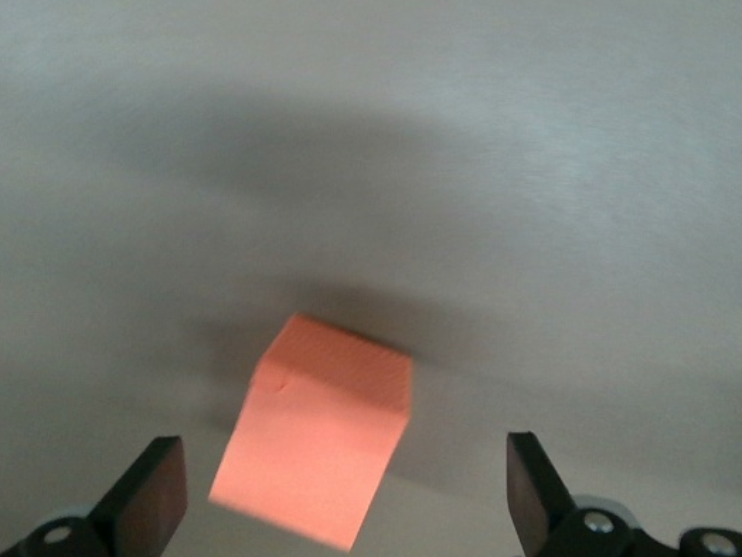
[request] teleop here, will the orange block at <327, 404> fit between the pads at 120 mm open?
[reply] yes
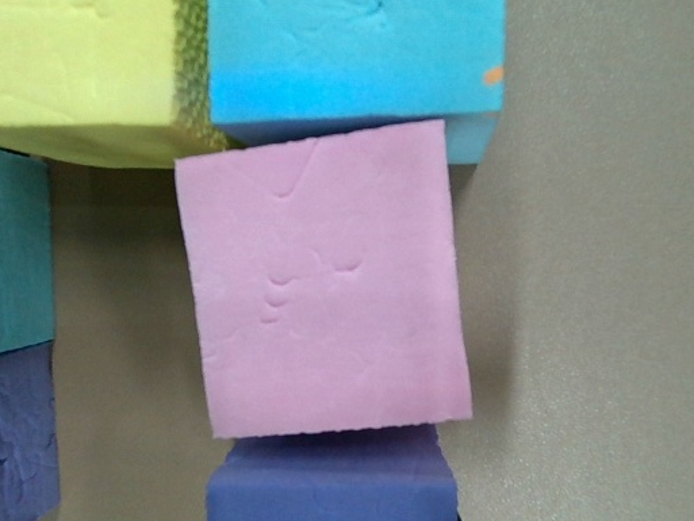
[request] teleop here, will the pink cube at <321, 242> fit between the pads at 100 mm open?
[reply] yes
